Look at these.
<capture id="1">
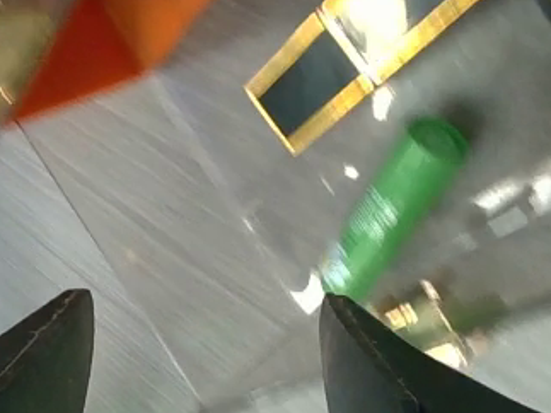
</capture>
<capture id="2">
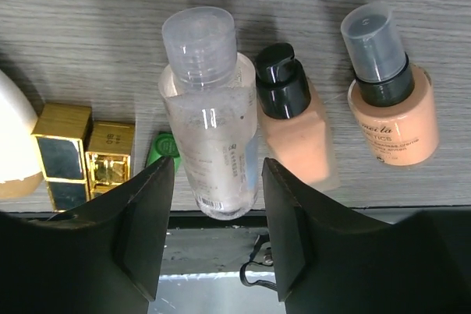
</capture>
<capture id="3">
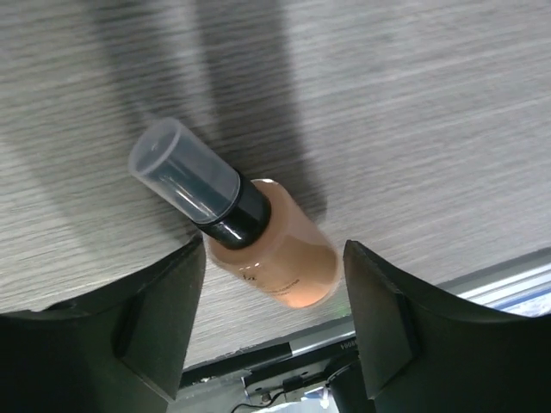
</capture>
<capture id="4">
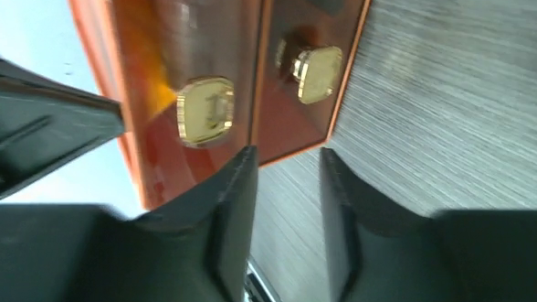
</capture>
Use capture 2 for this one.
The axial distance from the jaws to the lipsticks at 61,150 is 0.2 inches.
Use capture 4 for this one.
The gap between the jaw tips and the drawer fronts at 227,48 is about 2.6 inches.
